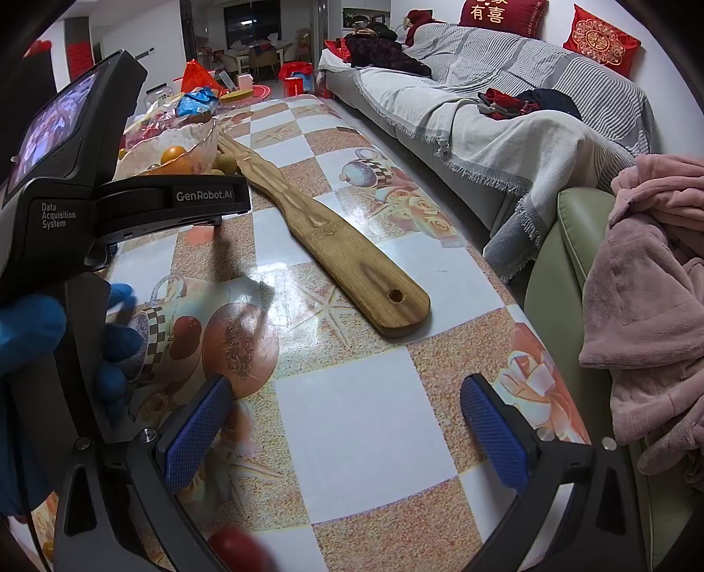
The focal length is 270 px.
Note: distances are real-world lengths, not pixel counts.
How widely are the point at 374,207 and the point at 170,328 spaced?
152 millimetres

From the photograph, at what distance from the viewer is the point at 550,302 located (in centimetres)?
49.9

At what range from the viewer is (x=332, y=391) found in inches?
4.47

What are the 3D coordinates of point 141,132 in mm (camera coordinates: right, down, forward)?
(-668, -553, 566)

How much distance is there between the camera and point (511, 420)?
0.230ft

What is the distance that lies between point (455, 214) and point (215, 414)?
1.103 meters

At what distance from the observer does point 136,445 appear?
0.057 m

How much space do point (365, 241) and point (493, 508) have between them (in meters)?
0.151

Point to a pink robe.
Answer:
(651,308)

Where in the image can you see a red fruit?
(237, 550)

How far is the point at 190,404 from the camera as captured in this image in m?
0.082

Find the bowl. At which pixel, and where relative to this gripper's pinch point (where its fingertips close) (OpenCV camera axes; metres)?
(193, 136), offset (-0.174, -0.223, 0.101)

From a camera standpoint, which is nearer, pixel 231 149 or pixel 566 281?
pixel 231 149

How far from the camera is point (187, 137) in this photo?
23.0 cm

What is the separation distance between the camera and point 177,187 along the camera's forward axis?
0.299ft

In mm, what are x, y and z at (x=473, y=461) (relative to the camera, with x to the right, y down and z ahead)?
(54, 68, 90)

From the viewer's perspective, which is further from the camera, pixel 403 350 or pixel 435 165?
pixel 435 165

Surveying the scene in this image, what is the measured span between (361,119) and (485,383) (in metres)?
2.173

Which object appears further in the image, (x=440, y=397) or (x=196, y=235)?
(x=196, y=235)

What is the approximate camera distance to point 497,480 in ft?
0.273
